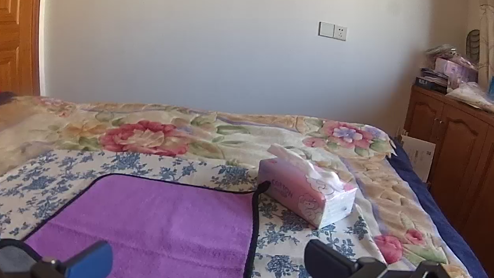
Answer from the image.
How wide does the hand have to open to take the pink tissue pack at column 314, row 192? 0.08 m
